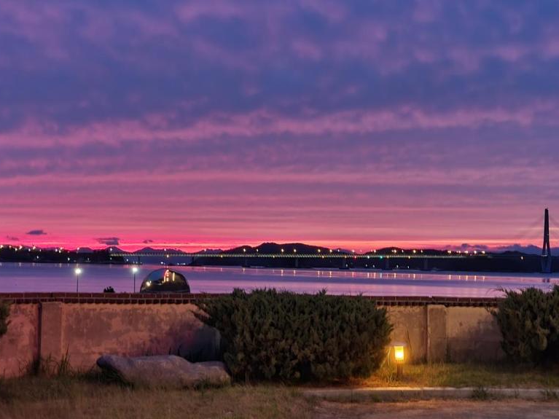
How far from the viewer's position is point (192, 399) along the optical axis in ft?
37.8

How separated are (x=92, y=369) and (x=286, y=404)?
421 cm

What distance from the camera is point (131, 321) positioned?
48.5 feet

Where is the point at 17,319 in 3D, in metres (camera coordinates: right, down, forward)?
(-4.23, 1.78, 14.10)

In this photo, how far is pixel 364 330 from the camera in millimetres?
13405

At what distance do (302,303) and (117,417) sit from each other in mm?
4239

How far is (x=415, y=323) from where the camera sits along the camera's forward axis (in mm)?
15716

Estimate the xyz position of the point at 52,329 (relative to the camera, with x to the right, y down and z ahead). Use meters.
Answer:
(-3.70, 1.95, 14.23)

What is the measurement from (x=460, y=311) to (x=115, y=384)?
6613 mm

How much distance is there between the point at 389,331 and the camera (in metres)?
13.8

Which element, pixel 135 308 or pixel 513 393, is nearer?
pixel 513 393

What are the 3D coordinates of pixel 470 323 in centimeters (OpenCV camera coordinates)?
(348, 208, 1586)

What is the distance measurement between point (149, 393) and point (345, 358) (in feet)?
9.96

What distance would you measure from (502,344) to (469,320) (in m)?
1.10

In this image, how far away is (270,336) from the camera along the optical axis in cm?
1292

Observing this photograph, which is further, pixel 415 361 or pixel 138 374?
pixel 415 361

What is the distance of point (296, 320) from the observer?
1316 centimetres

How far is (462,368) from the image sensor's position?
14621 mm

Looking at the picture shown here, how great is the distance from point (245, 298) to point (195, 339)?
64.4 inches

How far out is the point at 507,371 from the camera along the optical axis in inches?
568

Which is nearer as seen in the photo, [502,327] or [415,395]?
[415,395]
